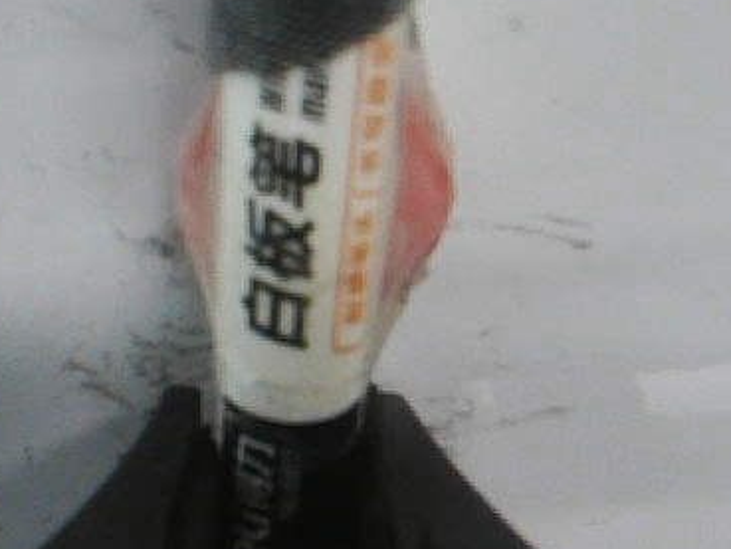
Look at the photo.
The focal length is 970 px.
**How far off is the spot at pixel (652,88) from whoever took this picture? Measure in millimeters. Tell me briefly.**
About 110 mm from the camera.

**How far off is the spot at pixel (539,460) from whoever took this picture? Measure in millimeters. Tell me briefly.**
About 136 mm from the camera.

**How far off is the spot at pixel (688,335) from whoever took this picture? Measure in millimeters. Tell me briefly.**
About 127 mm from the camera.

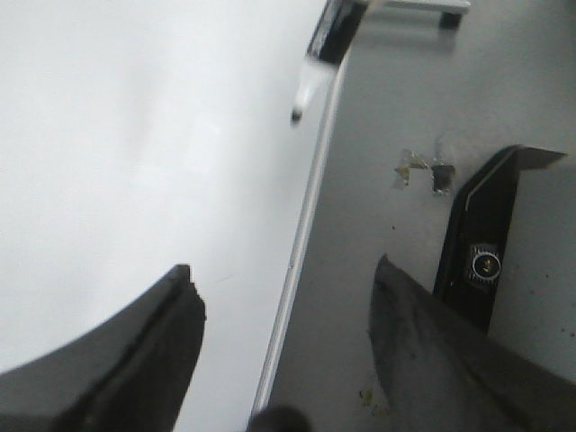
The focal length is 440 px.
**How far off is the spot at pixel (395,292) from whoever took this picture? Measure in millimeters. Tell me briefly.**
About 103 mm from the camera.

**How far off is the spot at pixel (467,103) from whoever took this picture? Measure in millimeters. Tell me briefly.**
About 1105 mm from the camera.

**How far off is the spot at pixel (198,195) from whoever took this picture? Measure in millimeters. Tell me briefly.**
About 348 mm from the camera.

